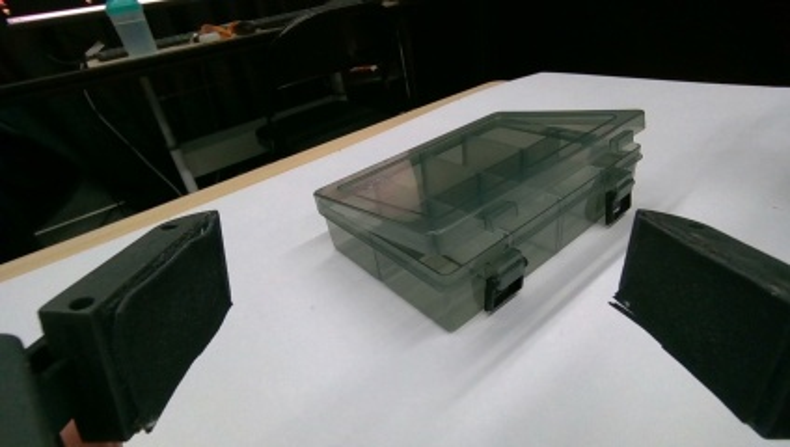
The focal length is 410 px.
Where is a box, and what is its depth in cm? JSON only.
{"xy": [485, 209], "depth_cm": 19.8}
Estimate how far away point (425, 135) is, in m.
0.489
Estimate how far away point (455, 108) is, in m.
0.557
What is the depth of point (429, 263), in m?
0.199
